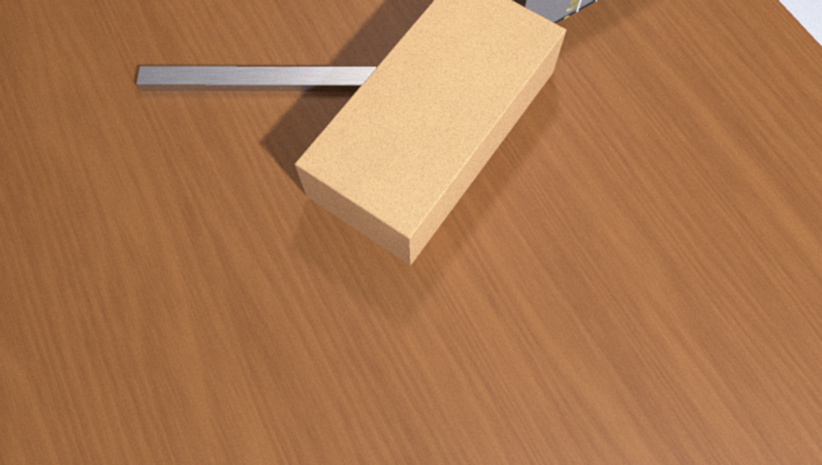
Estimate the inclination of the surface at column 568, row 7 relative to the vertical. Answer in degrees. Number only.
0

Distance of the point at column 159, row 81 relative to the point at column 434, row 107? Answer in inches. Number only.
9.3

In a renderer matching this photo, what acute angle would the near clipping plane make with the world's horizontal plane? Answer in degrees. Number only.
21

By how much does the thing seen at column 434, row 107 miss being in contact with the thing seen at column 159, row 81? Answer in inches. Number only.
0.5

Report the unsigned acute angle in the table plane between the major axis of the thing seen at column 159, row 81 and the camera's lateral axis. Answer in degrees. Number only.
1

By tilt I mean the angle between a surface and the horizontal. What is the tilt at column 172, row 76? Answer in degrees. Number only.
0

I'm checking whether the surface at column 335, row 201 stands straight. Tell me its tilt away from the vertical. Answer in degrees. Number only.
0

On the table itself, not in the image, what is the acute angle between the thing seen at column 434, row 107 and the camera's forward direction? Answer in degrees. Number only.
37

